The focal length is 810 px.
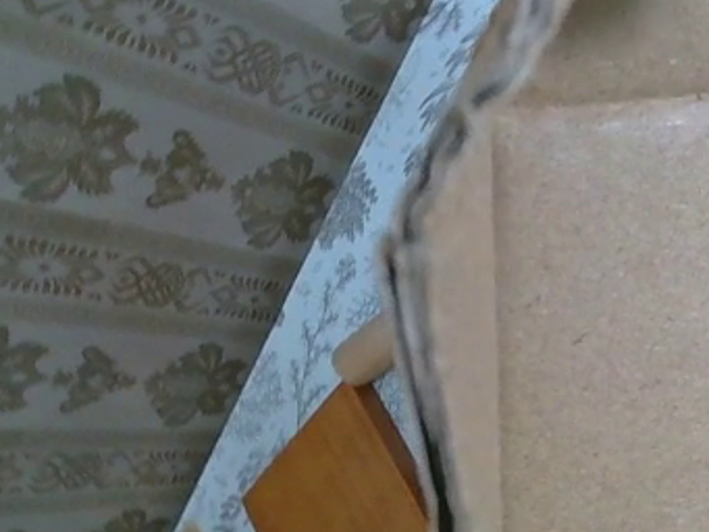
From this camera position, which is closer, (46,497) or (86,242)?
(86,242)

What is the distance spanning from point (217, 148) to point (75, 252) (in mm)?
95

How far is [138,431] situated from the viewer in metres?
0.56

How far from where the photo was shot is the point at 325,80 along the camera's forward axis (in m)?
0.49

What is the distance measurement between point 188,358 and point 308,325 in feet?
0.28

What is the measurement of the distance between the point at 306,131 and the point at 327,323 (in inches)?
4.60

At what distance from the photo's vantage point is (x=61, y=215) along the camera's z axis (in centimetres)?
45.2

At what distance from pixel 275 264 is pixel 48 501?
0.21 m

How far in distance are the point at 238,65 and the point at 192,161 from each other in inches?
2.33

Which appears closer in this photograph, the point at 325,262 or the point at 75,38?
the point at 75,38

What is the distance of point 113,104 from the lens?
0.44m

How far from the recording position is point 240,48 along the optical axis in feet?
1.50

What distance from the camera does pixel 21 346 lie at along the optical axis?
1.573ft

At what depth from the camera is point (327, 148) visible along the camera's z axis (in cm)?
52.1

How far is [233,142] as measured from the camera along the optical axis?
0.48 meters

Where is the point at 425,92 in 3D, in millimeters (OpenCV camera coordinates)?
(42, -101, 480)

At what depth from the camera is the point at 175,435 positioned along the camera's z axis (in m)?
0.58

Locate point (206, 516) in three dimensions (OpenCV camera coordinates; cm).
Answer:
(-10.1, 17.4, 57.1)

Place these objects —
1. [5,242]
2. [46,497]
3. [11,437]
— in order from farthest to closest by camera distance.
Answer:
[46,497], [11,437], [5,242]

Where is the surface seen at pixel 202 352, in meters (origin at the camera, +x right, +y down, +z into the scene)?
(-0.098, 0.057, 0.551)

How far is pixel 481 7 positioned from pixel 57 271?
0.899 ft

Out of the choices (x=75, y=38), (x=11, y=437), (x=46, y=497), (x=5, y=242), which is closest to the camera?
(x=75, y=38)

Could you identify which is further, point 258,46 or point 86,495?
point 86,495
